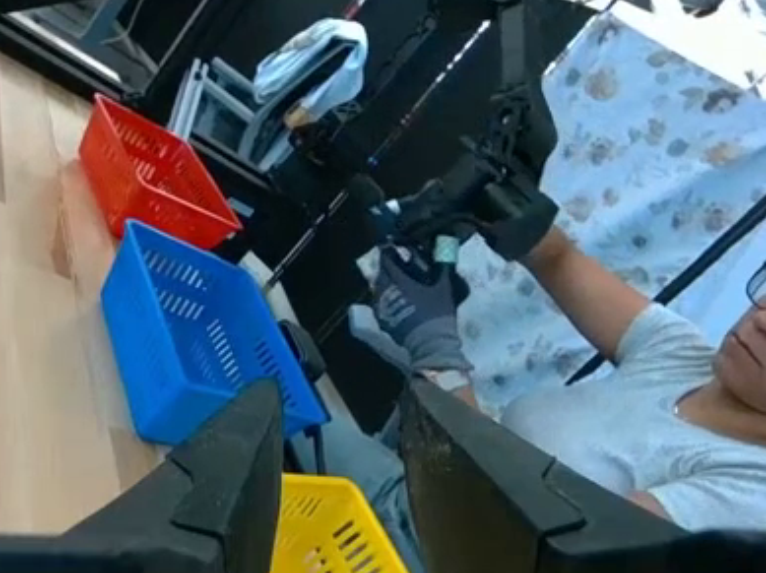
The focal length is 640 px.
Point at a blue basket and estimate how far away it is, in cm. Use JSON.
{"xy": [195, 335], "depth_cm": 48.3}
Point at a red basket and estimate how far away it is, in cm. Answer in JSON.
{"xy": [138, 197], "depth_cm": 50.6}
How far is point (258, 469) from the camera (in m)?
0.074
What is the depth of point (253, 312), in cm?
45.9
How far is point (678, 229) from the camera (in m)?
1.502
